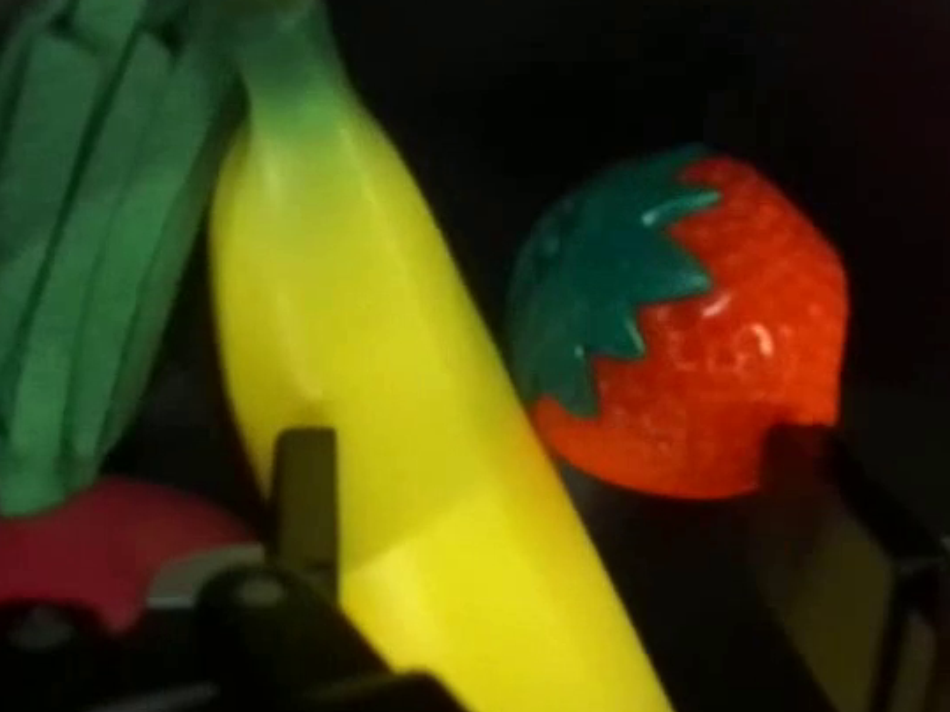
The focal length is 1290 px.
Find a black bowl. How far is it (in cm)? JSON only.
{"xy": [529, 59], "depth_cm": 16.4}
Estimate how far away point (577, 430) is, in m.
0.163
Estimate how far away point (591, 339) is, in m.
0.158
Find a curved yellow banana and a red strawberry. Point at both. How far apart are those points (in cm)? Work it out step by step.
Curved yellow banana: pixel (356, 349), depth ≈ 15.0 cm
Red strawberry: pixel (679, 291), depth ≈ 15.3 cm
Offset across the image ≈ 3.9 cm
Depth offset = 15.3 − 15.0 = 0.3 cm
Distance = √(offset across the image² + depth offset²) = √(3.9² + 0.3²) = 3.9 cm
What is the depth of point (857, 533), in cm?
13.3
